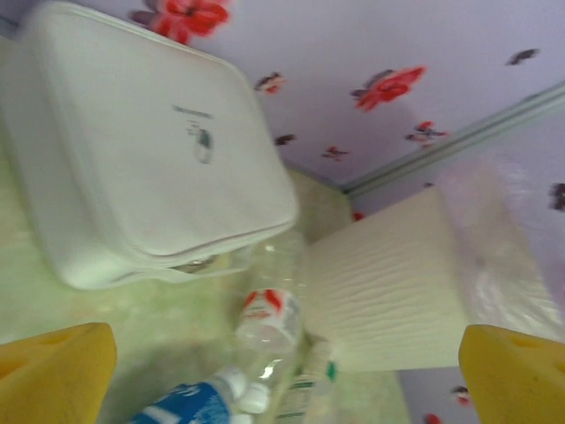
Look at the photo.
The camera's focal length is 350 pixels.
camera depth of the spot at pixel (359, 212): 88.0 centimeters
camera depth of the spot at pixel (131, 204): 24.7 centimeters
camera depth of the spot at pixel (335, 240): 52.3 centimeters
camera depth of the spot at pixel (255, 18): 39.9 centimeters
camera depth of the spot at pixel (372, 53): 48.7 centimeters
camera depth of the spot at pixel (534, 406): 6.7 centimeters
